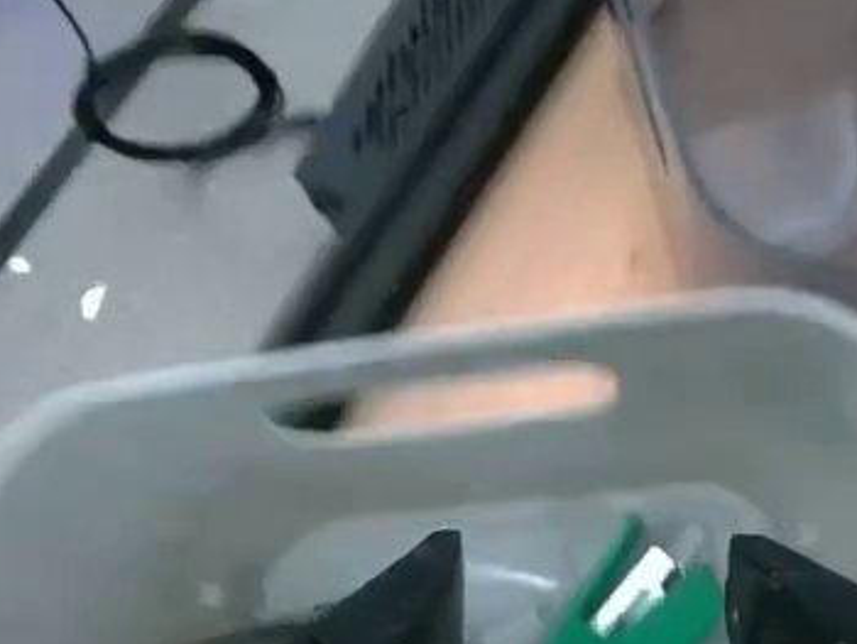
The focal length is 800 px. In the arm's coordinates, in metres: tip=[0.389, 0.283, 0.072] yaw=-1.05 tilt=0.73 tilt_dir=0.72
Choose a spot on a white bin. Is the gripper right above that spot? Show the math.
White bin: pixel (162, 520)
Spot straight below the gripper: (616, 616)
Gap right in the picture ≈ -0.081 m
Gap up in the picture ≈ 0.014 m
Picture right, in the arm's axes = (cos(yaw), sin(yaw)) = (cos(-1.05), sin(-1.05)) = (0.498, -0.867)
Picture up, in the arm's axes = (-sin(yaw), cos(yaw)) = (0.867, 0.498)
Move = gap right × picture right + gap up × picture up = -0.081 × (0.498, -0.867) + 0.014 × (0.867, 0.498) = (-0.028, 0.077) m
New position = tip + move = (0.389, 0.283) + (-0.028, 0.077) = (0.361, 0.360) m
Length of the move = √((-0.028)² + 0.077²) = 0.082 m
Lined up (within 0.02 m)? 0.082 ≥ 0.02, so no
